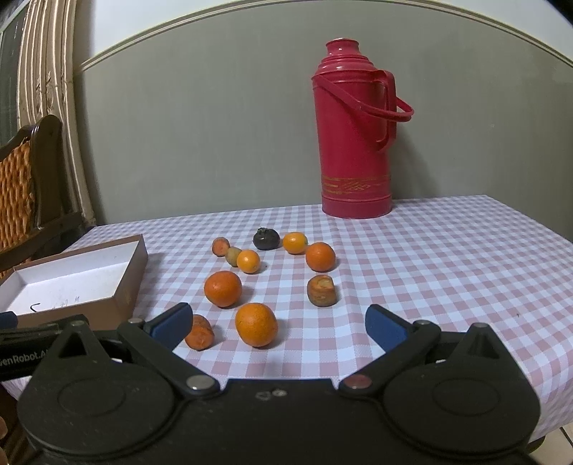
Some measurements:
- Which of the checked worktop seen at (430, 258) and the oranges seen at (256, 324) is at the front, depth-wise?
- The oranges.
